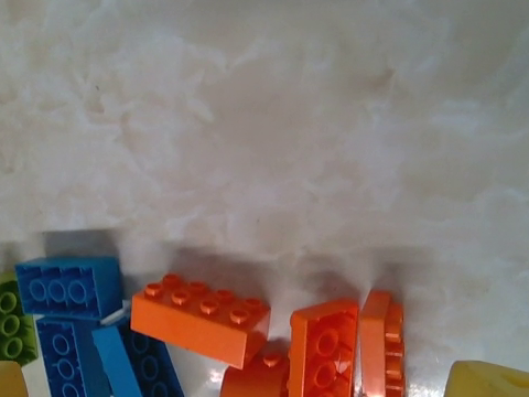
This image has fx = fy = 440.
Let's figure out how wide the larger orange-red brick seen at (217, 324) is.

1.3 inches.

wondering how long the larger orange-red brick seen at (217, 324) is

2.7 inches.

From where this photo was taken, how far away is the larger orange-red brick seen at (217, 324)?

7.9 inches.

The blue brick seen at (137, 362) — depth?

9.3 inches.

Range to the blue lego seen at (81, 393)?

10.4 inches.

